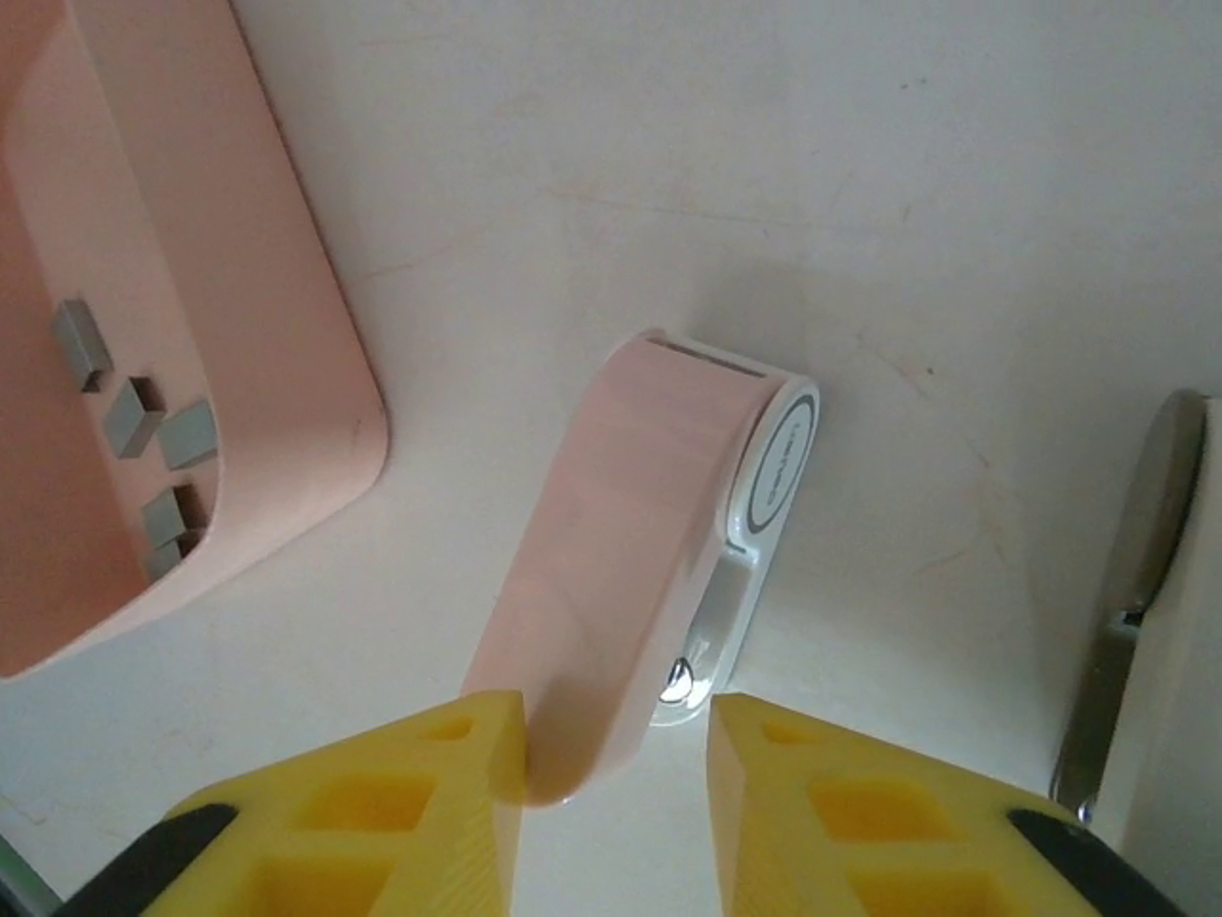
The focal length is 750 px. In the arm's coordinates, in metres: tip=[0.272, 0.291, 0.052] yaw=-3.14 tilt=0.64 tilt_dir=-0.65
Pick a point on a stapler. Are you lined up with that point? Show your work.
Stapler: at (632, 535)
Where the gripper would land if lowered vertically: (618, 726)
Error right in the image ≈ 0.000 m
Error up in the image ≈ 0.024 m
Image right, in the arm's axes = (cos(yaw), sin(yaw)) = (cos(-3.14), sin(-3.14)) = (-1.000, -0.002)
Image up, in the arm's axes = (-sin(yaw), cos(yaw)) = (0.002, -1.000)
Move = error right × image right + error up × image up = 0.000 × (-1.000, -0.002) + 0.024 × (0.002, -1.000) = (0.000, -0.024) m
Target = tip + move = (0.272, 0.291) + (0.000, -0.024) = (0.272, 0.267) m
Distance to move = √(0.000² + (-0.024)²) = 0.024 m
Lined up (within 0.02 m)? 0.024 ≥ 0.02, so no
